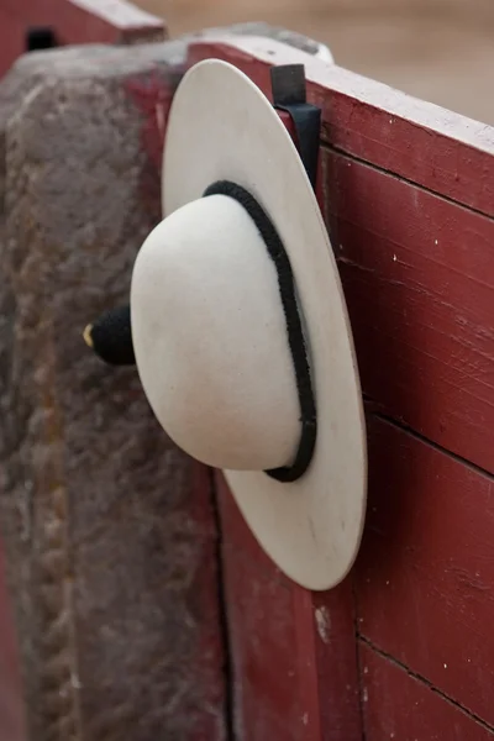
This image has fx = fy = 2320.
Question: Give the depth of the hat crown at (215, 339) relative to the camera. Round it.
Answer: The depth is 1.5 m.

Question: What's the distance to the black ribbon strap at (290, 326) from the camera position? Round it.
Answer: 1.5 m or so.

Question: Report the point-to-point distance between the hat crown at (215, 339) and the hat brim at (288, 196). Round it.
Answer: Around 0.1 m, point to point.

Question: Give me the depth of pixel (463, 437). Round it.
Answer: 1.5 m from the camera.

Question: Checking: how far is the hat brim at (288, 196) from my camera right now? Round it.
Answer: Estimated at 1.5 m.

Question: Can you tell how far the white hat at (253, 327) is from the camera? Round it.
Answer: Close to 1.5 m.

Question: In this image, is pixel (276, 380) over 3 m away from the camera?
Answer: no

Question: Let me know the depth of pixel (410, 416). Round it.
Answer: Its depth is about 1.6 m.

